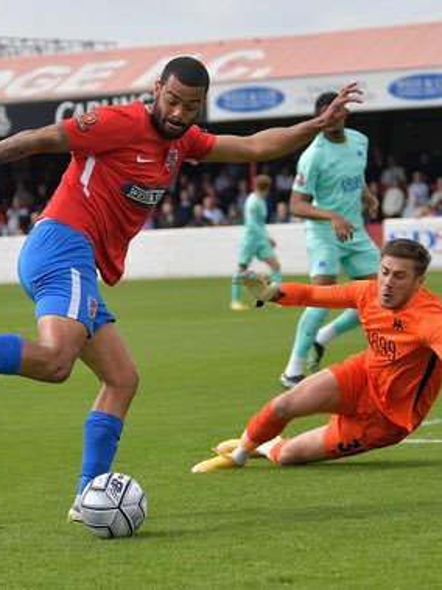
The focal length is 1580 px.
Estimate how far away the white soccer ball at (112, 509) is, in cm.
714.1
